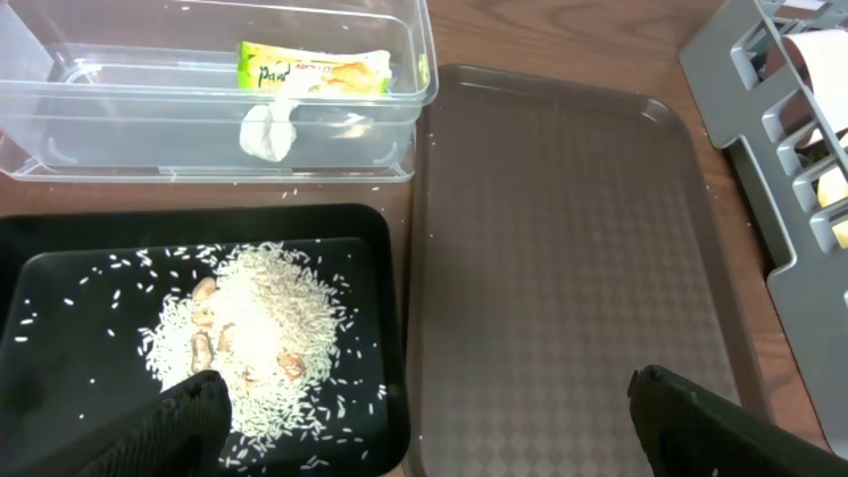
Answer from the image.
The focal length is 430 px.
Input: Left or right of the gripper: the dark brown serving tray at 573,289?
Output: In the photo, the dark brown serving tray at 573,289 is found to the right of the gripper.
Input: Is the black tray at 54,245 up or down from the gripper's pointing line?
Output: To aim directly at the black tray at 54,245, the end effector must shift, in its own frame, down.
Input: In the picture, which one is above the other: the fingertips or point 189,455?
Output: In the picture, the fingertips are above point 189,455.
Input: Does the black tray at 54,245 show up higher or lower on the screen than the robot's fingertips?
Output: The black tray at 54,245 is higher in the photo.
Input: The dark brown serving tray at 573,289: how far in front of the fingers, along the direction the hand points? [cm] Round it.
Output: In the gripper's forward direction, the gap from the tips to the dark brown serving tray at 573,289 measures 25cm.
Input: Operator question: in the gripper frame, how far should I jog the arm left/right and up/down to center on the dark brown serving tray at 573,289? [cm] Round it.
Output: The alignment correction needed for the dark brown serving tray at 573,289 in the gripper's own frame is 13cm right and 13cm down.
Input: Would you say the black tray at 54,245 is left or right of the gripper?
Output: Relative to the end effector, the black tray at 54,245 falls on the left.
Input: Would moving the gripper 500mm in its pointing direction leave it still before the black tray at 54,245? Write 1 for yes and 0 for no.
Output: 0
